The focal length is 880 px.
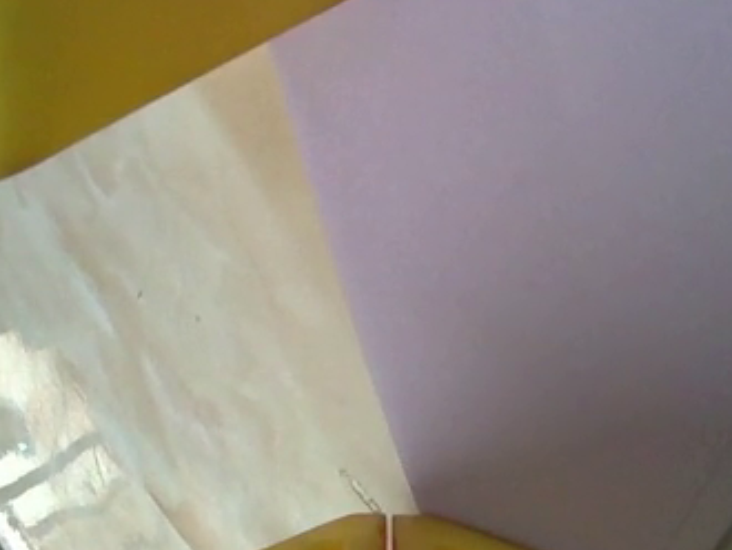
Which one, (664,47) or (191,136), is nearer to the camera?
(664,47)

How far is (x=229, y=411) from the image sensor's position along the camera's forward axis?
0.12m

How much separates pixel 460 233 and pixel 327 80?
2.2 centimetres

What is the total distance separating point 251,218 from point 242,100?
14mm

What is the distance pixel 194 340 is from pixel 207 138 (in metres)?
0.03

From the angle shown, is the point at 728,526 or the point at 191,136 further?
the point at 191,136

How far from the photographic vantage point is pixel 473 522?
3.48 inches

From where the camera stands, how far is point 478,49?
7.1 cm

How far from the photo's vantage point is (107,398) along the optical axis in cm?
15.5

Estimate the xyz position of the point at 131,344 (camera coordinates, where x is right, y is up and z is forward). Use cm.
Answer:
(-3.7, -1.1, 14.1)

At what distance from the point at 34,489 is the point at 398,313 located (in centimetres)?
14.8

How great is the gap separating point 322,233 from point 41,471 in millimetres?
133

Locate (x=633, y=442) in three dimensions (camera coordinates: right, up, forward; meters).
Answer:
(0.022, -0.013, 0.070)

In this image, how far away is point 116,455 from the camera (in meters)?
0.16

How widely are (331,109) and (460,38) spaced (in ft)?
0.06

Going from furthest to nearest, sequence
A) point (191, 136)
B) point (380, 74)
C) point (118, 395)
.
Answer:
point (118, 395), point (191, 136), point (380, 74)

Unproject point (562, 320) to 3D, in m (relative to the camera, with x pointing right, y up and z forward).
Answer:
(0.016, -0.004, 0.072)

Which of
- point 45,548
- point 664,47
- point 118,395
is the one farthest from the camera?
point 45,548

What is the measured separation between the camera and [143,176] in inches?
4.81

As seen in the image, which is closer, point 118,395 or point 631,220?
point 631,220

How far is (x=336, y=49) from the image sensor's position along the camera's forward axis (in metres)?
0.08

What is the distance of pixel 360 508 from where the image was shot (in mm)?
103

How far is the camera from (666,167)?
0.200 feet
